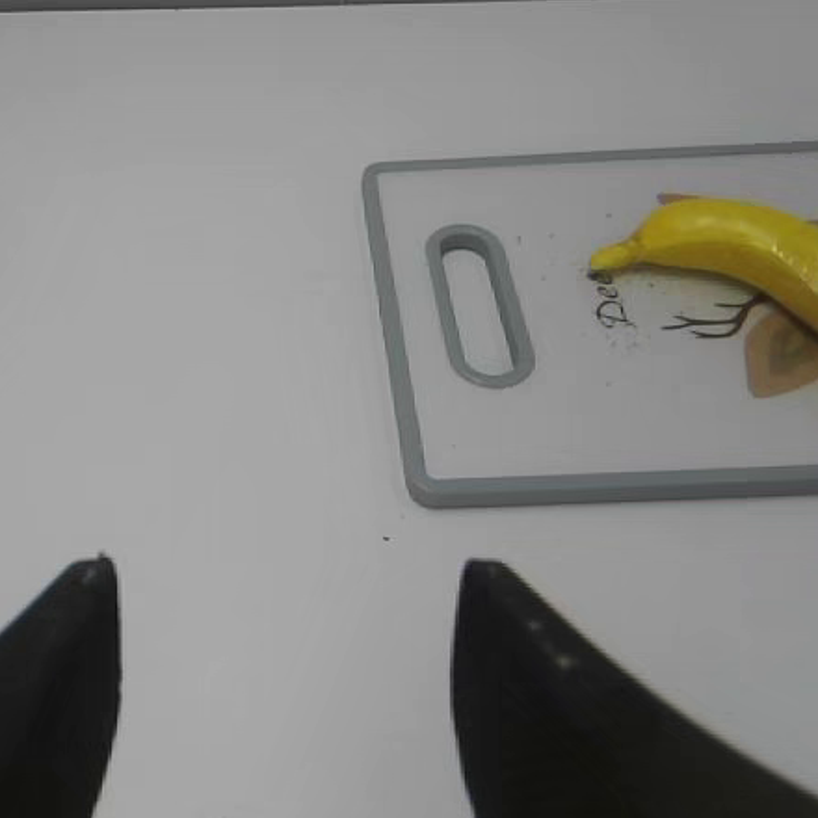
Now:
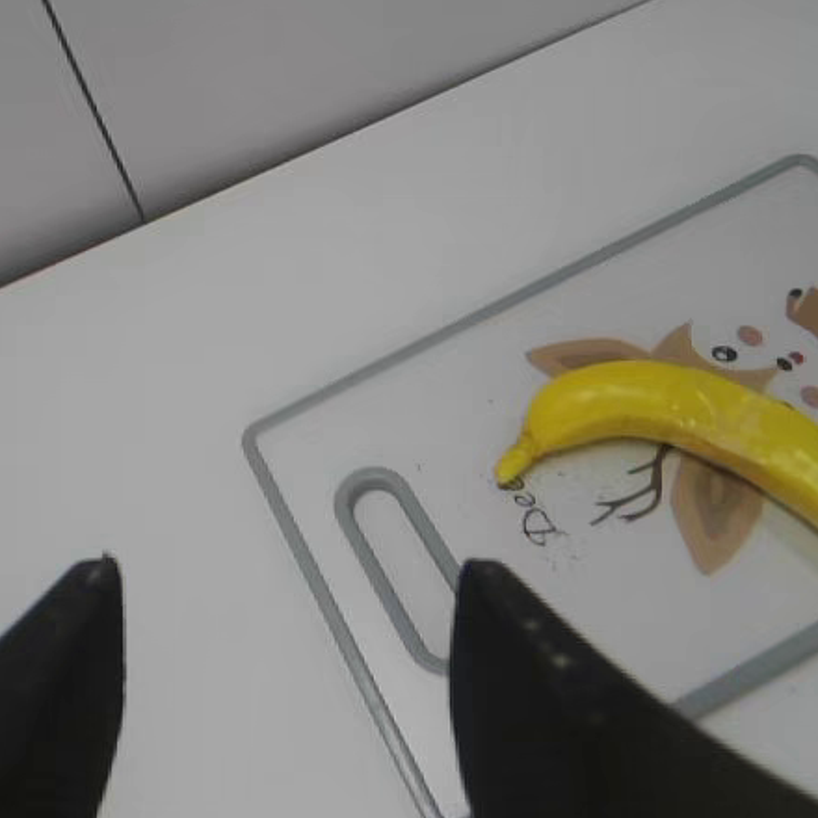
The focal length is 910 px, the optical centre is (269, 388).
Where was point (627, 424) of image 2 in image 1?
[735, 256]
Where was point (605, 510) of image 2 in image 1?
[680, 323]
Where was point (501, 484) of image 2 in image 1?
[590, 272]
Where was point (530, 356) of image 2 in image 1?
[662, 197]
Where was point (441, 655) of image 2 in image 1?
[479, 371]
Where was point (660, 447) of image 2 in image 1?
[757, 295]
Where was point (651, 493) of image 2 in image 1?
[730, 325]
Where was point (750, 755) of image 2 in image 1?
[734, 540]
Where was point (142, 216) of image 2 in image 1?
[343, 0]
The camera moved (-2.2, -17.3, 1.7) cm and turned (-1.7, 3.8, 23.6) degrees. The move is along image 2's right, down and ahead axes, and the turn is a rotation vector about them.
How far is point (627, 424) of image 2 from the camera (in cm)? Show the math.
Match in image 1: (735, 256)
Lens distortion: small
Without the rotation = (735, 256) rotated by (1.7, -3.8, -23.6) degrees = (572, 73)
Parallax in y = 73 - 424 = -351 px
Pixels from centre = 73 - 388 = -315 px
Depth = (focal length * move down - pixels from centre * move ahead) / parallax = (910 * (-17.3) - (-315) * 1.7) / (-351) = (-15743 - (-535.5)) / (-351) = -15207.5 / (-351) = 43.3 cm
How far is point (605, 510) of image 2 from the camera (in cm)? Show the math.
Match in image 1: (680, 323)
Lens distortion: small
Without the rotation = (680, 323) rotated by (1.7, -3.8, -23.6) degrees = (549, 155)
Parallax in y = 155 - 510 = -355 px
Pixels from centre = 155 - 388 = -233 px
Depth = (focal length * move down - pixels from centre * move ahead) / parallax = (910 * (-17.3) - (-233) * 1.7) / (-355) = (-15743 - (-396.1)) / (-355) = -15346.9 / (-355) = 43.2 cm
